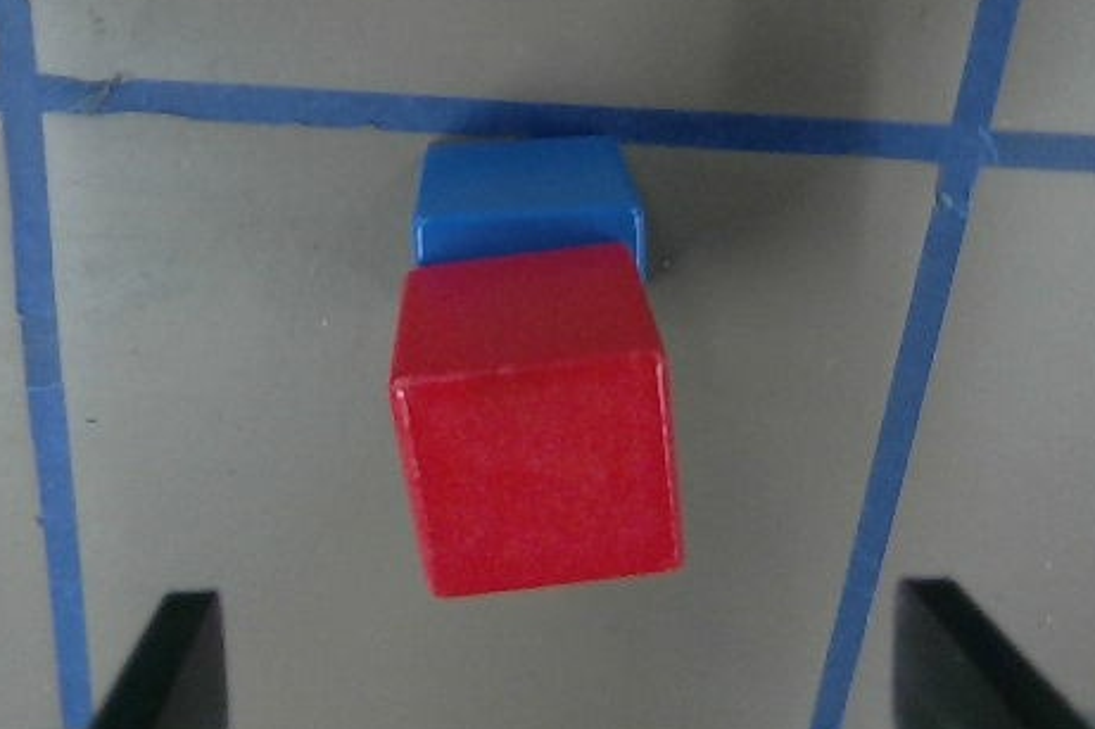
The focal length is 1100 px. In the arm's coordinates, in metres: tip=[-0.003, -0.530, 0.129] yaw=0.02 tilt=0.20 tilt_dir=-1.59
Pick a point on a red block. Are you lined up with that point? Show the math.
Red block: pixel (530, 395)
Where the gripper would land: (537, 461)
Error right in the image ≈ -0.001 m
Error up in the image ≈ 0.014 m
Image right, in the arm's axes = (cos(yaw), sin(yaw)) = (cos(0.02), sin(0.02)) = (1.000, 0.020)
Image up, in the arm's axes = (-sin(yaw), cos(yaw)) = (-0.020, 1.000)
Move = error right · image right + error up · image up = -0.001 · (1.000, 0.020) + 0.014 · (-0.020, 1.000) = (-0.001, 0.014) m
New position = tip + move = (-0.003, -0.530) + (-0.001, 0.014) = (-0.004, -0.516) m
Distance to move = √((-0.001)² + 0.014²) = 0.014 m
Lined up (within 0.02 m)? 0.014 < 0.02, so yes
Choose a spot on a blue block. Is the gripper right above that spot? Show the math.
Blue block: pixel (516, 198)
Where the gripper would land: (537, 461)
Error right in the image ≈ -0.001 m
Error up in the image ≈ 0.035 m
Image right, in the arm's axes = (cos(yaw), sin(yaw)) = (cos(0.02), sin(0.02)) = (1.000, 0.020)
Image up, in the arm's axes = (-sin(yaw), cos(yaw)) = (-0.020, 1.000)
Move = error right · image right + error up · image up = -0.001 · (1.000, 0.020) + 0.035 · (-0.020, 1.000) = (-0.002, 0.035) m
New position = tip + move = (-0.003, -0.530) + (-0.002, 0.035) = (-0.005, -0.495) m
Distance to move = √((-0.002)² + 0.035²) = 0.035 m
Lined up (within 0.02 m)? 0.035 ≥ 0.02, so no
